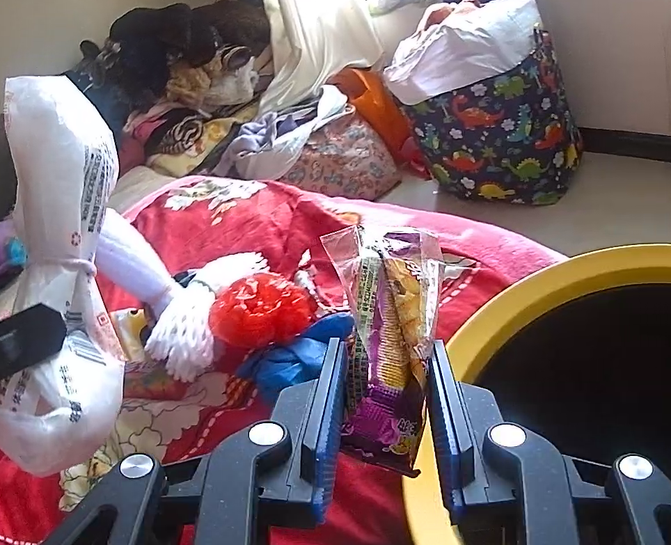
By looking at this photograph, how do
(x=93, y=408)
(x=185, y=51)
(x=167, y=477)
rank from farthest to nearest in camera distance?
(x=185, y=51) → (x=93, y=408) → (x=167, y=477)

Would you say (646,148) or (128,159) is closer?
(646,148)

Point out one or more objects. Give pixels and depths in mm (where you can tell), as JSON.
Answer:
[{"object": "red crumpled bag", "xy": [257, 310], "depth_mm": 261}, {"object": "purple snack wrapper", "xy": [393, 341], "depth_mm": 115}, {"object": "red bedspread", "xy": [7, 494]}]

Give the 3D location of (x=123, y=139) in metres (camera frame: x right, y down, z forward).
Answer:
(-0.936, -0.555, 1.629)

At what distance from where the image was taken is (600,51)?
3.379ft

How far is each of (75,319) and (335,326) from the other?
0.177m

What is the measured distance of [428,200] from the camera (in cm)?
148.2

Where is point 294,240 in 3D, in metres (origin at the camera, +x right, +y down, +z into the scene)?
(-0.042, -0.032, 0.435)

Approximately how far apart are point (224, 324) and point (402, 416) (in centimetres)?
17.1

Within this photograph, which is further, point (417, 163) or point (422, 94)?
point (417, 163)

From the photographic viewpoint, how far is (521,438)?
0.076 metres

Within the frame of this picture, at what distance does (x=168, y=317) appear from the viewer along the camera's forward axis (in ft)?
0.908

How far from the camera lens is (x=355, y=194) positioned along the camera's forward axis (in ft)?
5.121

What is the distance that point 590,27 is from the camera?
1.003m

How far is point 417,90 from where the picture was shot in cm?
109.7

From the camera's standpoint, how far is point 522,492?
6.2 centimetres

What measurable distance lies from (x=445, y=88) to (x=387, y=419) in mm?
1124

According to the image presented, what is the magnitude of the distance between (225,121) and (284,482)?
1.886m
